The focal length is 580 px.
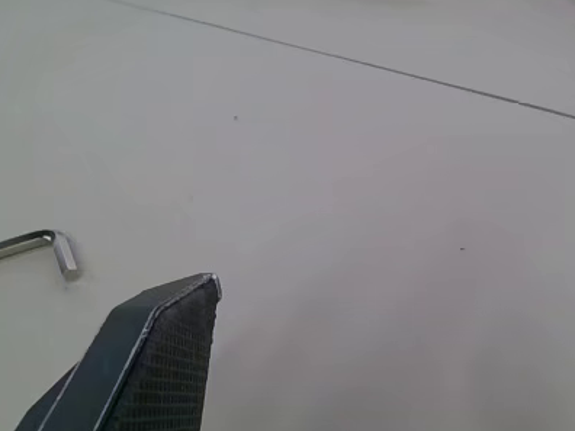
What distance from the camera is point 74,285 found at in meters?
0.175

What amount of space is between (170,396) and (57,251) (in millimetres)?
119

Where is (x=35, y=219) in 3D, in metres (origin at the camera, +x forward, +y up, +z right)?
(0.193, -0.002, -0.082)

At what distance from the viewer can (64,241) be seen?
0.600ft

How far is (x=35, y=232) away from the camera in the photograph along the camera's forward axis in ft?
0.610

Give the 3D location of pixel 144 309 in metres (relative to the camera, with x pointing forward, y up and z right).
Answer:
(0.077, -0.013, -0.019)

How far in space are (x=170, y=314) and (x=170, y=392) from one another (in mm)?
11

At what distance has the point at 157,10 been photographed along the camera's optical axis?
30.7cm

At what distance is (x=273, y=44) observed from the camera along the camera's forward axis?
0.283 m

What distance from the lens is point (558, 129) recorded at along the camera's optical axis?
0.237 meters

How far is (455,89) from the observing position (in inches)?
10.09

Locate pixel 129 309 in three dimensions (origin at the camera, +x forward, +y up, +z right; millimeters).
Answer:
(78, -13, -21)

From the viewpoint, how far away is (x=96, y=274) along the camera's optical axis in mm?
177

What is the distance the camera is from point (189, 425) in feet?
0.271
